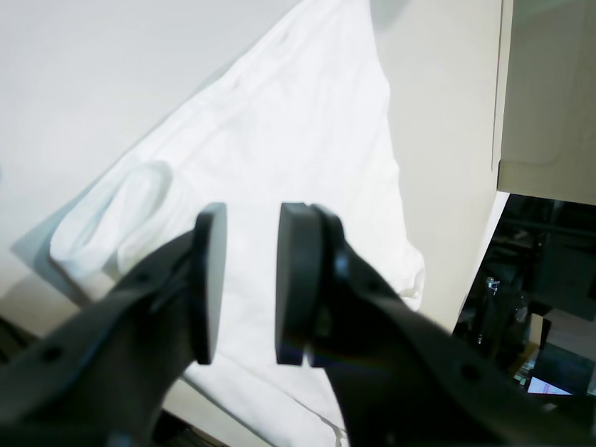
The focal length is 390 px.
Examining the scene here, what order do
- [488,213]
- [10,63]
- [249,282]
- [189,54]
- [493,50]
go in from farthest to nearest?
[488,213], [493,50], [249,282], [189,54], [10,63]

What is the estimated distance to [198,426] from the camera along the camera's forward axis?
277mm

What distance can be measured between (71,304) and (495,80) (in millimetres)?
772

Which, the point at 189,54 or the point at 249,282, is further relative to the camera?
the point at 249,282

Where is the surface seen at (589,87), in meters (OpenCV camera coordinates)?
(0.493, -0.230, 0.708)

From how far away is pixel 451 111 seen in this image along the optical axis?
1.874ft

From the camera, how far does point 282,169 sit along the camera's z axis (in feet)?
0.945

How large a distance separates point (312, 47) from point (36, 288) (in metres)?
0.236

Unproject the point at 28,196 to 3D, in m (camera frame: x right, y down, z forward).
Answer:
(-0.114, -0.012, 0.152)

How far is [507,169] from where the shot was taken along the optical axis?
0.861 metres

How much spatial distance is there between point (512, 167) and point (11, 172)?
906 millimetres

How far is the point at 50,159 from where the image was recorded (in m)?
0.157

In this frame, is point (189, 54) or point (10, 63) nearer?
point (10, 63)

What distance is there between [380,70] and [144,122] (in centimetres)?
26.0

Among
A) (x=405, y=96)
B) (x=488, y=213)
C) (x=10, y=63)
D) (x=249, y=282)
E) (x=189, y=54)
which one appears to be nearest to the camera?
(x=10, y=63)

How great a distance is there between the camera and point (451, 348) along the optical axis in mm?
69

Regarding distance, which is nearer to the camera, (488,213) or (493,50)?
(493,50)

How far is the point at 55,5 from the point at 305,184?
206mm

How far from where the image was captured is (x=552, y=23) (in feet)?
2.248

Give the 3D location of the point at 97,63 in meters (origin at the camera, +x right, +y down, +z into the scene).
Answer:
(-0.089, -0.071, 0.165)

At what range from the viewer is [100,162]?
6.88 inches

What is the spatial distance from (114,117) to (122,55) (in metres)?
0.028

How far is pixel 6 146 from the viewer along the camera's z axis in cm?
14.2
